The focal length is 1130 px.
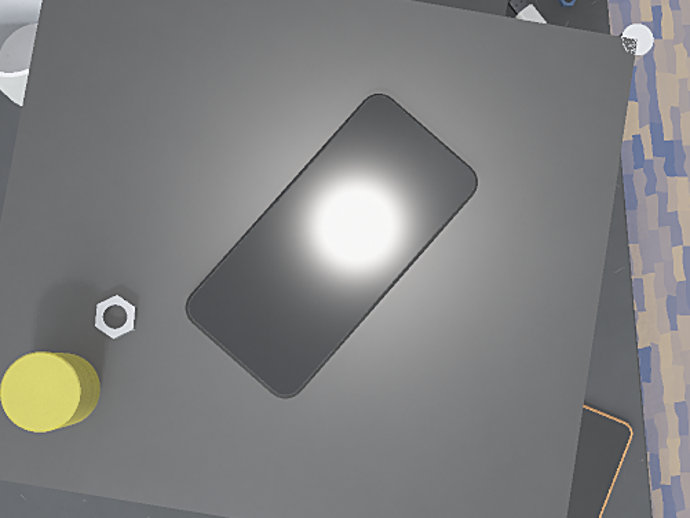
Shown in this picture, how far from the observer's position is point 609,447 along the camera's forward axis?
89.1 centimetres

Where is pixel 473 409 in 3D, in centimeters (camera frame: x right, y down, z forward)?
(6.6, 7.8, 58.7)

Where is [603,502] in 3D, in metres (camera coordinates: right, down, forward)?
(0.202, 0.190, 0.887)

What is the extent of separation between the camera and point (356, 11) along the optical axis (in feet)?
1.980

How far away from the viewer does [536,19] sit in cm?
91.7

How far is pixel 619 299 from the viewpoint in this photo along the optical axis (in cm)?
91.1

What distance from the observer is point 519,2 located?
92.1cm

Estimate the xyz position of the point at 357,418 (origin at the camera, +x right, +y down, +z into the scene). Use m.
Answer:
(0.006, 0.082, 0.584)

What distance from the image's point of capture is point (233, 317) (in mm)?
577

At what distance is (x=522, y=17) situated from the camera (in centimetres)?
91.7

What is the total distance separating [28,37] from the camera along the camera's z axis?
0.899 m

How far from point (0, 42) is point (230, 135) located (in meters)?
0.379

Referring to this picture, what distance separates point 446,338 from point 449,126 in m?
0.112

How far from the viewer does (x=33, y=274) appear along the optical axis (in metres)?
0.581
